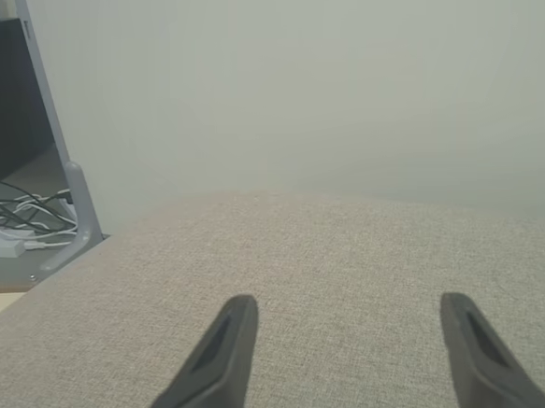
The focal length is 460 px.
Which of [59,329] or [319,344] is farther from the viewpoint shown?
[59,329]

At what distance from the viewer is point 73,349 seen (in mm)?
291

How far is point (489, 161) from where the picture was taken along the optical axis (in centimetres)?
66.9

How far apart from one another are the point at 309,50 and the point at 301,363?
0.571 metres

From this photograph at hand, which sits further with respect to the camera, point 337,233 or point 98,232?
point 98,232

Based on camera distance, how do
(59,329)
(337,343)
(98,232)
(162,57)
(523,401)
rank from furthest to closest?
(98,232)
(162,57)
(59,329)
(337,343)
(523,401)

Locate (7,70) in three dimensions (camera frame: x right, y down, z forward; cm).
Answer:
(-86.5, -43.2, 175.2)

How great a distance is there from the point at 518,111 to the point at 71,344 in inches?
24.41

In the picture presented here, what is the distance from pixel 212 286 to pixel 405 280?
0.448ft

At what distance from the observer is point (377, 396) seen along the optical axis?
220mm

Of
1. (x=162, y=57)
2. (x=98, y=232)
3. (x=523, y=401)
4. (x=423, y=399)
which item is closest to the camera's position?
(x=523, y=401)

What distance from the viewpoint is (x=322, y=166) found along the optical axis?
2.561 feet

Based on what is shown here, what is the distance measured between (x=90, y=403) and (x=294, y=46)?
1.979 feet

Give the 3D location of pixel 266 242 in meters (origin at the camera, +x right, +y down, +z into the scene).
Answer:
(-0.004, 0.032, 0.392)

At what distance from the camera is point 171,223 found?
453 mm

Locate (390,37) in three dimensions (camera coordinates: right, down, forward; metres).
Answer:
(0.168, -0.236, 0.670)

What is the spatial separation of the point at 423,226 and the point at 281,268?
0.142 m

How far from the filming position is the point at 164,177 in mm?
913

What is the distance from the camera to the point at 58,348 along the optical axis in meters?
0.294

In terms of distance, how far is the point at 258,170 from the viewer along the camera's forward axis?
0.829 m

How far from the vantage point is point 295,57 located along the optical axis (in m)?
0.734

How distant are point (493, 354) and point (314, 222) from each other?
0.348m

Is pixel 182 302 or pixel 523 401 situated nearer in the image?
pixel 523 401
